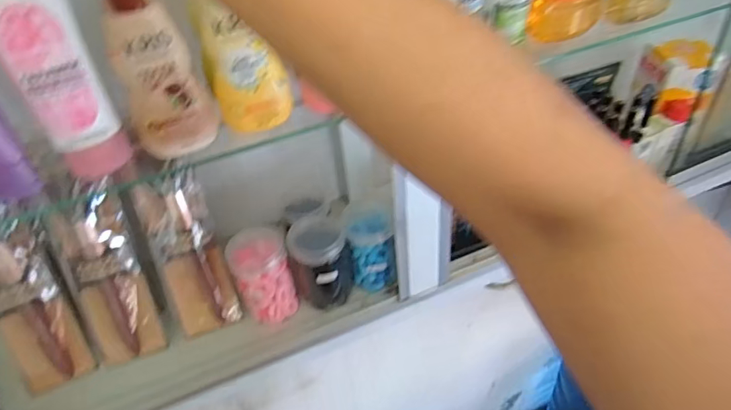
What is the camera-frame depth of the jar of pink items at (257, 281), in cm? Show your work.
Edge pixels: (249, 228), (272, 324)
Real size across the view ≈ 9.9 cm
Size in the image = √((272 − 249)² + (324 − 228)²) = 99 px
Focal length ≈ 480 px
Distance from the camera = focal length × real size ÷ size in the image = 480 × 9.9 ÷ 99 = 48.0 cm
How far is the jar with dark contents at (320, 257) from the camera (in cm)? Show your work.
Edge pixels: (308, 216), (333, 307)
Real size across the view ≈ 9.6 cm
Size in the image = √((333 − 308)² + (307 − 216)²) = 94 px
Distance from the camera = focal length × real size ÷ size in the image = 480 × 9.6 ÷ 94 = 49.0 cm
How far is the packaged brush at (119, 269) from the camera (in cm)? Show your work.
Edge pixels: (77, 179), (137, 357)
Real size across the view ≈ 17.8 cm
Size in the image = √((137 − 77)² + (357 − 179)²) = 188 px
Distance from the camera = focal length × real size ÷ size in the image = 480 × 17.8 ÷ 188 = 45.4 cm
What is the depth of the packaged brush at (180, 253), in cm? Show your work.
Edge pixels: (161, 179), (216, 329)
Real size across the view ≈ 15.7 cm
Size in the image = √((216 − 161)² + (329 − 179)²) = 160 px
Distance from the camera = focal length × real size ÷ size in the image = 480 × 15.7 ÷ 160 = 47.1 cm
